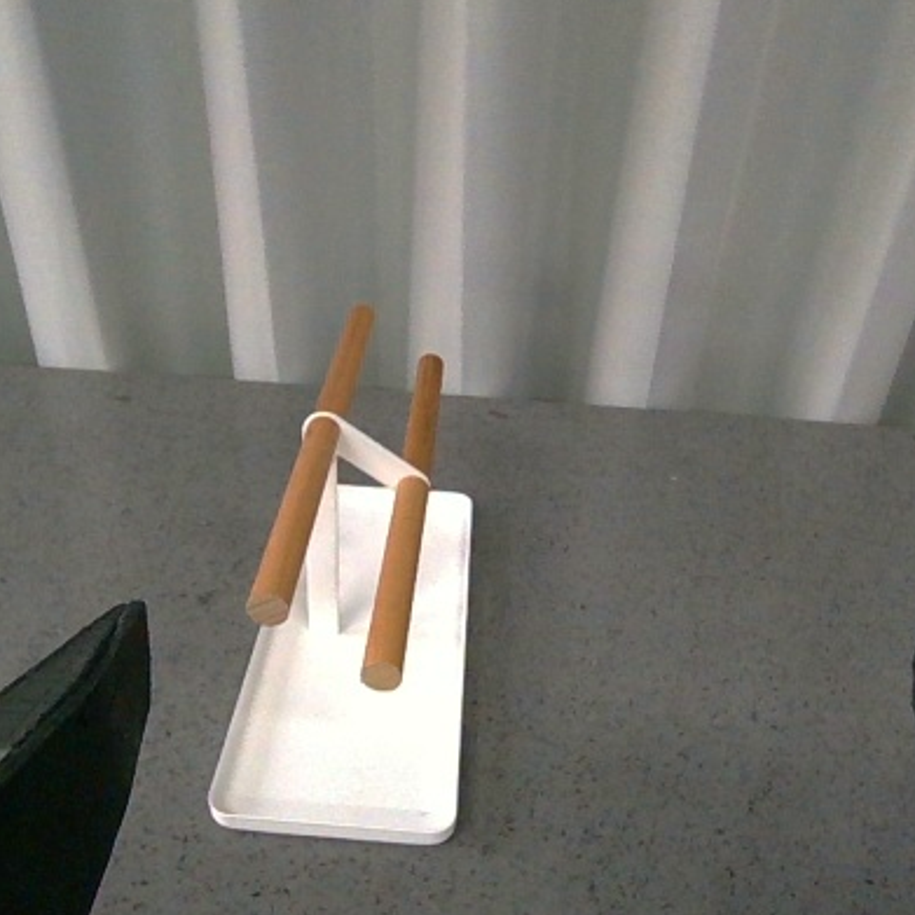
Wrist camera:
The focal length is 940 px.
The straight-line distance between the gripper tips and the white tray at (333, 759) is 35.2 centimetres.
